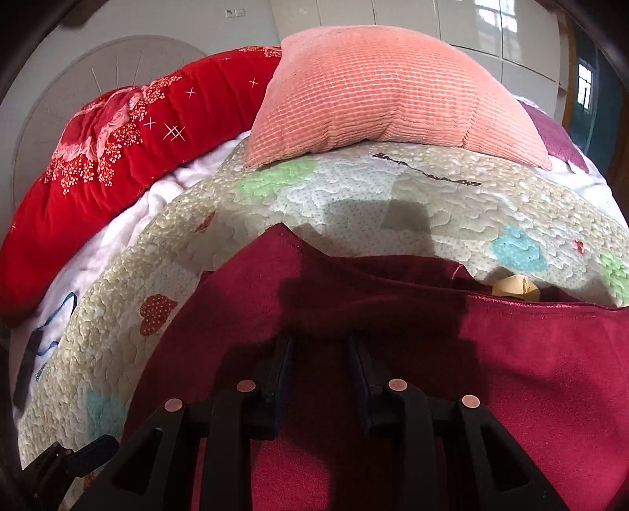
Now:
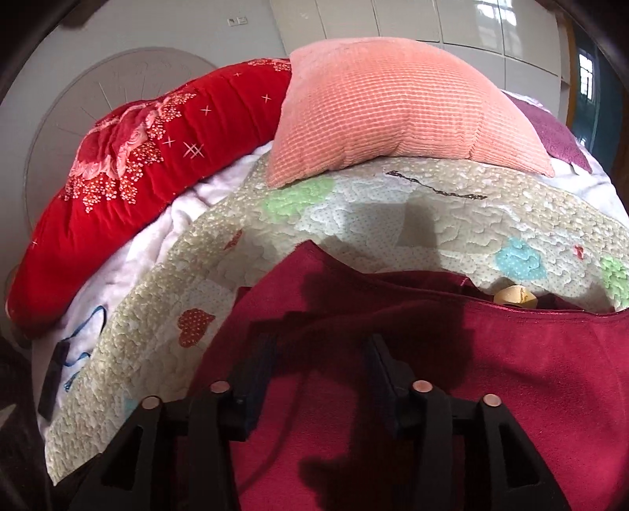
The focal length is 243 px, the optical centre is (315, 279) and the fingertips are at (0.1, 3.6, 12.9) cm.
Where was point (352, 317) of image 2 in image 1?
[326, 304]
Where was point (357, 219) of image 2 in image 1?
[338, 200]
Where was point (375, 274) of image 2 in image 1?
[355, 259]
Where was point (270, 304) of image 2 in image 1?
[234, 289]
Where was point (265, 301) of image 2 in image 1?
[229, 286]
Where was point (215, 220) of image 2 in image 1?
[189, 202]
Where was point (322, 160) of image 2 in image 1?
[304, 139]
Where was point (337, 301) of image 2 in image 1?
[310, 285]
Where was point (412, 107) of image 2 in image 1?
[403, 87]
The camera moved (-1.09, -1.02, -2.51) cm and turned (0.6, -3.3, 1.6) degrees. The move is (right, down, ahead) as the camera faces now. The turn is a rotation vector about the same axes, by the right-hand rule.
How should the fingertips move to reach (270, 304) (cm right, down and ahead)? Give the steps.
Same point in image 1: (234, 289)
Lens distortion: too large to triangulate
Depth ≈ 15.5 cm
Right of the camera = (x - centre x) * depth / focal length = (270 - 315) * 15.5 / 243 = -2.9 cm
Down from the camera = (y - centre y) * depth / focal length = (304 - 279) * 15.5 / 243 = 1.6 cm
Offset = (right, down, depth) - fingertips = (-2.9, 1.6, 15.5) - (0.1, 3.6, 12.9) = (-3.0, -2.0, 2.6) cm
Between the fingers? no
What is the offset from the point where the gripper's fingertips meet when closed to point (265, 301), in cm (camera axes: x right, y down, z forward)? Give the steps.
Same point in image 1: (229, 286)
Lens distortion: too large to triangulate
Depth ≈ 15.7 cm
Right of the camera = (x - centre x) * depth / focal length = (265 - 315) * 15.7 / 243 = -3.2 cm
Down from the camera = (y - centre y) * depth / focal length = (301 - 279) * 15.7 / 243 = 1.4 cm
Offset = (right, down, depth) - fingertips = (-3.2, 1.4, 15.7) - (0.1, 3.6, 12.9) = (-3.3, -2.2, 2.8) cm
Between the fingers? no
